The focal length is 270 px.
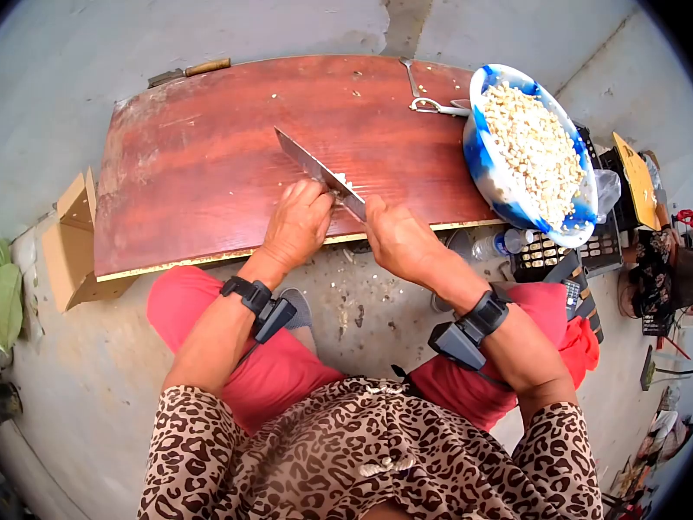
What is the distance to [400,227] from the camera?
279 millimetres

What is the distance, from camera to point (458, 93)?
47.7cm

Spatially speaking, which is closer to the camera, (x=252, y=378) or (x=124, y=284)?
(x=252, y=378)

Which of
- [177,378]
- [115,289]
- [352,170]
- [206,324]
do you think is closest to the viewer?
[177,378]

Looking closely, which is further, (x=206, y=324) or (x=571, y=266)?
(x=571, y=266)

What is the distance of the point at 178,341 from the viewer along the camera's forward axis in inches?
10.67

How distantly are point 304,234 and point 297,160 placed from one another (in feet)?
0.481

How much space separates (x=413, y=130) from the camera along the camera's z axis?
44.3cm

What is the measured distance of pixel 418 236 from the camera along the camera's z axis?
0.906 feet

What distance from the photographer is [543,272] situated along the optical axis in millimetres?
618

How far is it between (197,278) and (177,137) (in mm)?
275

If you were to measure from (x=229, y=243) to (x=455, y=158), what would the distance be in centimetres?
43.0

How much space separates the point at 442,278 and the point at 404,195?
0.205 meters

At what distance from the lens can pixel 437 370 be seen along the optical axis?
0.414m

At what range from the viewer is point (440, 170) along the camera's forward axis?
449 millimetres

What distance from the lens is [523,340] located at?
22.8cm

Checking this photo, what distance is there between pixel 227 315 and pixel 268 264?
0.275ft

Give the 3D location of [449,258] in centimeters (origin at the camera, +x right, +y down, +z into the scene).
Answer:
(11.0, -0.2, 27.0)

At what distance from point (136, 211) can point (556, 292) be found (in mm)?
670

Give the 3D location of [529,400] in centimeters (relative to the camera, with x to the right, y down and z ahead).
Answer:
(21.7, 15.9, 22.3)

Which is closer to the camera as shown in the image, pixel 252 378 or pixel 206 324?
pixel 206 324

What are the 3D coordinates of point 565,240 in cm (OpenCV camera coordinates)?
(36.1, -3.5, 32.7)

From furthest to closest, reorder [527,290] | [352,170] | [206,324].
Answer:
[352,170], [527,290], [206,324]
